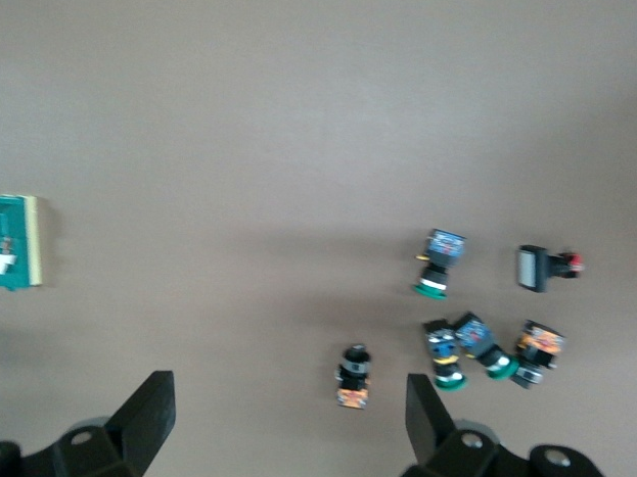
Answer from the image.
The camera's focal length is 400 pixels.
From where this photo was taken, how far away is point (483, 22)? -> It's about 0.436 m away.
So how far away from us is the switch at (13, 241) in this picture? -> About 0.498 m.
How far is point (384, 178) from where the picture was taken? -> 0.472 m.
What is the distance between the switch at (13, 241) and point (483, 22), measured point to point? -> Somewhere around 0.622 m.
